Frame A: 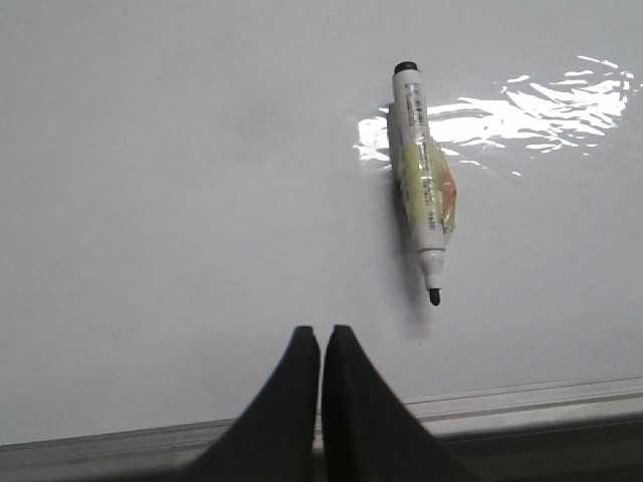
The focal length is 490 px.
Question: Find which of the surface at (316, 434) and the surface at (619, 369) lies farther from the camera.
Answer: the surface at (619, 369)

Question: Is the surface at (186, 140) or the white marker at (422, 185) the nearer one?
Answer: the white marker at (422, 185)

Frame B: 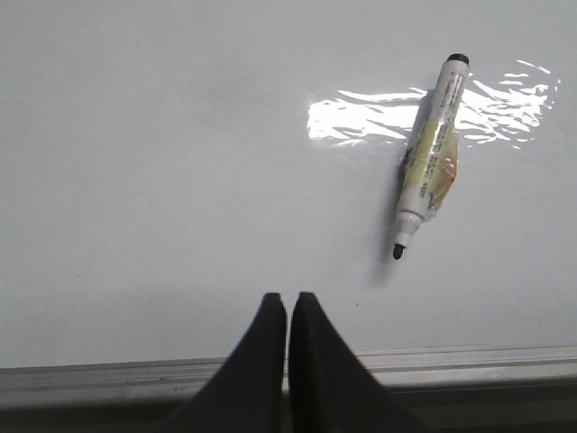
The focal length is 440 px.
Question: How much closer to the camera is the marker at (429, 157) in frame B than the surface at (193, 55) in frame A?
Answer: 6 cm

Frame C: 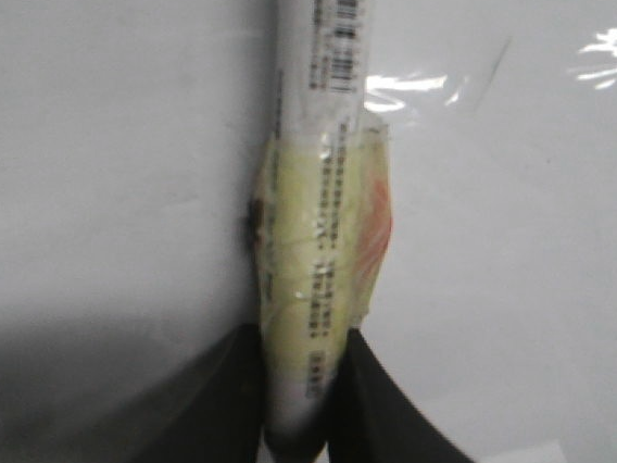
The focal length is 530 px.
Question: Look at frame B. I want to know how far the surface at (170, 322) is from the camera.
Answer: ~24 cm

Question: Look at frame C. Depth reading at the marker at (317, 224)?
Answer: ~9 cm

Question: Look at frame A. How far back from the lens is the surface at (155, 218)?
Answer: ~27 cm

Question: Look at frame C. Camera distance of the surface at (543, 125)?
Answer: ~12 cm

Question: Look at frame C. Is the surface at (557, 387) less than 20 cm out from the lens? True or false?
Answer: true

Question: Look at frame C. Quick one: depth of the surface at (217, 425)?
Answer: ~8 cm

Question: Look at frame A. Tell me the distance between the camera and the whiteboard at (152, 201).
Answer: ~27 cm

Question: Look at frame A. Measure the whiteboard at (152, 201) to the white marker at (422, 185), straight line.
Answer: ~15 cm

